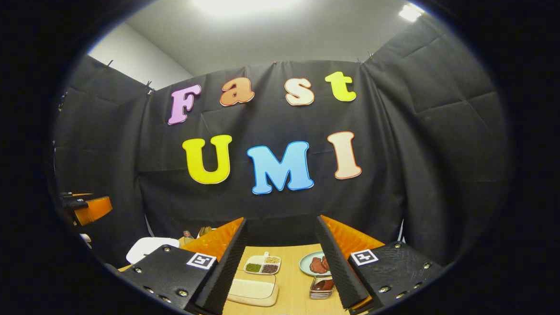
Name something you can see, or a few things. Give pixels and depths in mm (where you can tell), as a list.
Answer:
- small metal holder (322, 287)
- rice cooker (151, 247)
- pale rectangular tray (253, 291)
- white divided dish (262, 265): 509 mm
- round plate (314, 264): 484 mm

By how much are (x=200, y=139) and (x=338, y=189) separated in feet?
2.902

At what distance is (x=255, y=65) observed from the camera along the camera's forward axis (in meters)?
0.947

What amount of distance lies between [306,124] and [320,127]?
8.5 centimetres

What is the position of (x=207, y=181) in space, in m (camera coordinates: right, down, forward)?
(-0.417, 0.161, 0.816)

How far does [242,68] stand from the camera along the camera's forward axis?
0.946m

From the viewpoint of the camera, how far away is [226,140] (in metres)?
0.853

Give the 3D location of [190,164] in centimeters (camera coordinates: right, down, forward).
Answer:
(-54.9, 5.1, 83.1)

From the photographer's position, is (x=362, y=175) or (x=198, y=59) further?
(x=198, y=59)

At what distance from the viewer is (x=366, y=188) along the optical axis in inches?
30.60

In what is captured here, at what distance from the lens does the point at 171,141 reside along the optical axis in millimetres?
859

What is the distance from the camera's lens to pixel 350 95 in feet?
2.982

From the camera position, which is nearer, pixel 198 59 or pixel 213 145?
pixel 213 145

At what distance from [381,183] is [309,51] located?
2148 millimetres

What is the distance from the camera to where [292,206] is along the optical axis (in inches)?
31.74

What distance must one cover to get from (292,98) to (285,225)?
0.859 metres

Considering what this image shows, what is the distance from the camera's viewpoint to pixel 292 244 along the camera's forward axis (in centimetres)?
77.1

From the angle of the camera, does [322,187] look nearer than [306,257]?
No
